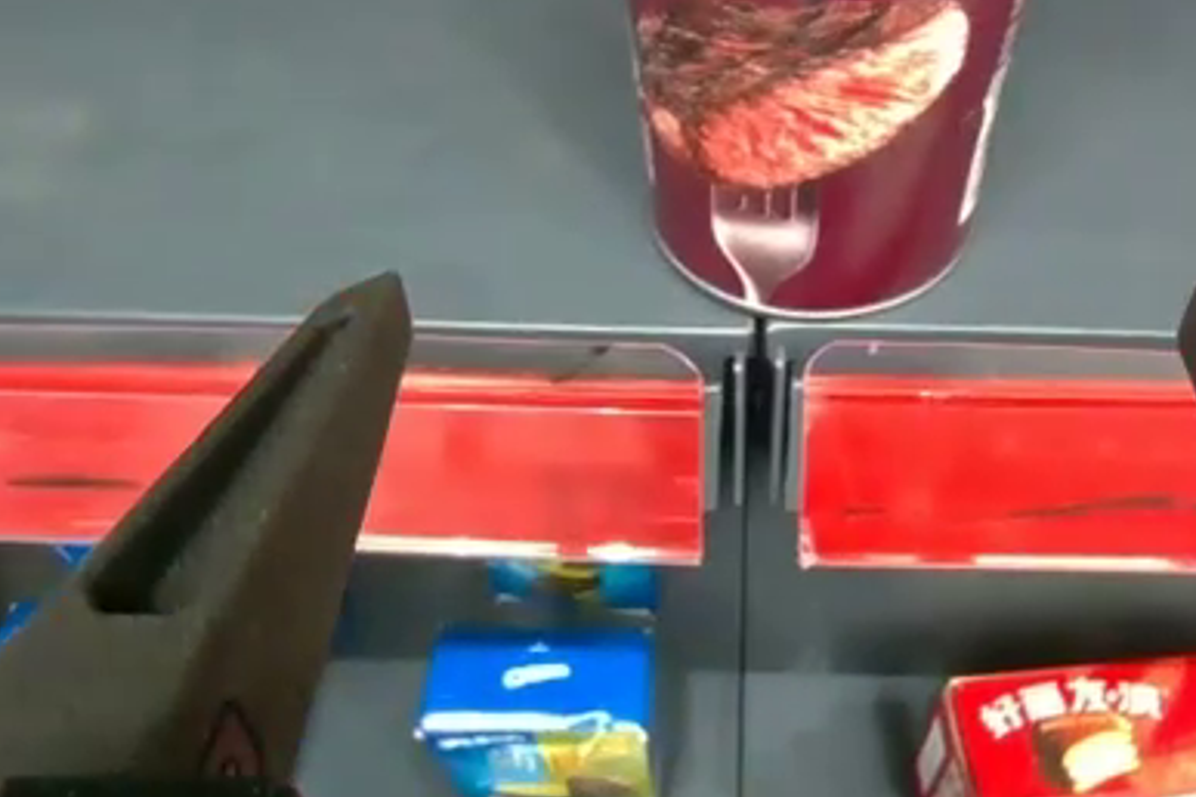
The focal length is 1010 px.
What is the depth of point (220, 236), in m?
0.209
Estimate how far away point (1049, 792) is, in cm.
41.9
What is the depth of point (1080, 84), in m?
0.237
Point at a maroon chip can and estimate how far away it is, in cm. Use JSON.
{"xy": [845, 32], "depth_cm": 14.8}
